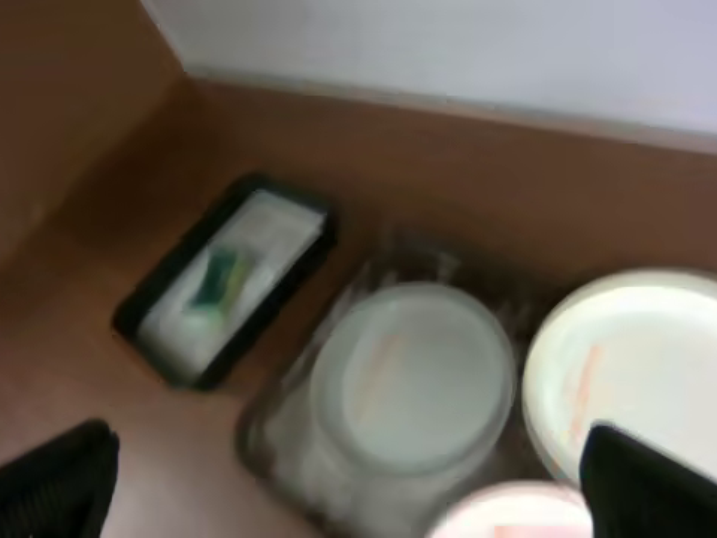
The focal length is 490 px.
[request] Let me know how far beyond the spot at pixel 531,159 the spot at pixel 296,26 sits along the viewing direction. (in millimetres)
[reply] With the spot at pixel 531,159 set to zero depth, the spot at pixel 296,26 sits at 140 mm.
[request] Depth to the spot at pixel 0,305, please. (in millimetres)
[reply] Measured from the camera, the spot at pixel 0,305 is 778 mm away.
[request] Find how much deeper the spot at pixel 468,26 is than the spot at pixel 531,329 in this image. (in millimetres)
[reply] Depth-wise, the spot at pixel 468,26 exceeds the spot at pixel 531,329 by 94 mm.
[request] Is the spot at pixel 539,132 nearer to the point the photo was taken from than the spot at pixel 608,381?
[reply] no
